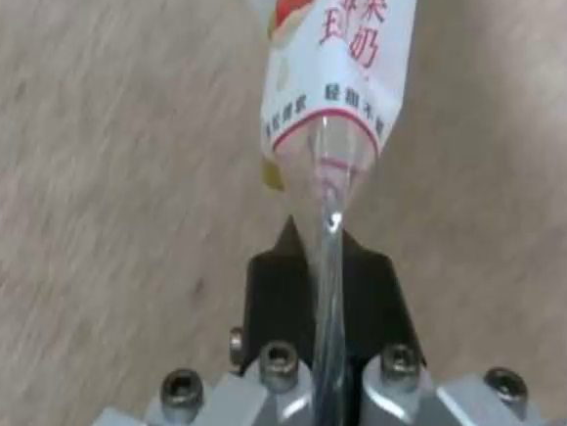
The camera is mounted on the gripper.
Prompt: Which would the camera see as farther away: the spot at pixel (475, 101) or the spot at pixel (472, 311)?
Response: The spot at pixel (475, 101)

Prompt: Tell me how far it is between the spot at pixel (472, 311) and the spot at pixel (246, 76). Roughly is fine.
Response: 0.12 m

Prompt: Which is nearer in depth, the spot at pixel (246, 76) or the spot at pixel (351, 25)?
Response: The spot at pixel (351, 25)

